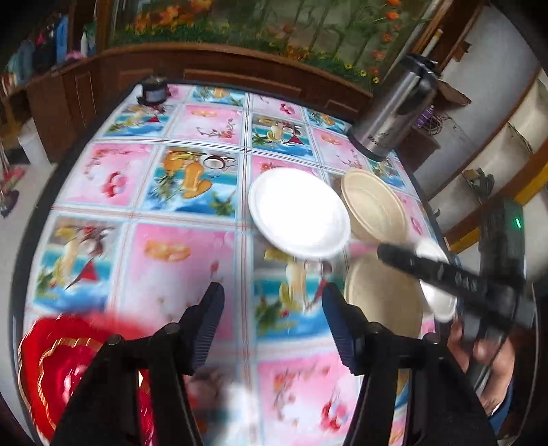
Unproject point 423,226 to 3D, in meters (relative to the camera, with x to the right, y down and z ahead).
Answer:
(0.367, -0.013, 0.420)

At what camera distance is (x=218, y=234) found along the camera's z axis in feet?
0.812

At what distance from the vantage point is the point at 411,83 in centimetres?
28.7

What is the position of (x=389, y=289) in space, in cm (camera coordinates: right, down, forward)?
(16.2, 8.0, 25.3)

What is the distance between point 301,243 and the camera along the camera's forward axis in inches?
10.02

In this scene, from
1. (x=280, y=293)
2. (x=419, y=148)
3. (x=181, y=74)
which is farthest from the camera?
(x=419, y=148)

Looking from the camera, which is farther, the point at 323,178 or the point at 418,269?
the point at 323,178

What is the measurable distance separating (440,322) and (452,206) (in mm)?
1227

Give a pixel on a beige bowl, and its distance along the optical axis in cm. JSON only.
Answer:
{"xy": [373, 202], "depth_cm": 36.9}

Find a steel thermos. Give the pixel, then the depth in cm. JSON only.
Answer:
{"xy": [394, 110], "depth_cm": 36.2}

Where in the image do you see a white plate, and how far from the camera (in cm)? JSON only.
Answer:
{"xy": [298, 213], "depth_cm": 28.5}

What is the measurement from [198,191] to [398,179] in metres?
0.499

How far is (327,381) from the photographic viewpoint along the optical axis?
195 mm

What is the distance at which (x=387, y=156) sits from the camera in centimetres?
53.2

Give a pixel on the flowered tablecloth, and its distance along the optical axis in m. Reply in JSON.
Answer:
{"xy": [185, 247], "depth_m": 0.226}

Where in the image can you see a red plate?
(51,360)

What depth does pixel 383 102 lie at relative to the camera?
370 mm

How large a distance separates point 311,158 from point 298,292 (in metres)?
0.259

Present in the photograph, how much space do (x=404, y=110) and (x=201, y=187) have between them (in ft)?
1.422

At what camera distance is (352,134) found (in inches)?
18.68

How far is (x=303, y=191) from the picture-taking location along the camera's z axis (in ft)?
0.929

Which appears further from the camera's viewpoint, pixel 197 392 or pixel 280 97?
pixel 280 97
